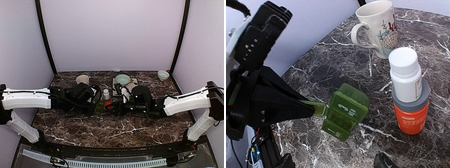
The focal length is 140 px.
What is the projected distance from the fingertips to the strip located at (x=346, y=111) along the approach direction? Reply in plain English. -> Approximately 6.2 cm.
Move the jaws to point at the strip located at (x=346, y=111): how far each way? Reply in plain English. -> You'd go 1.2 cm to the right and 0.4 cm up.
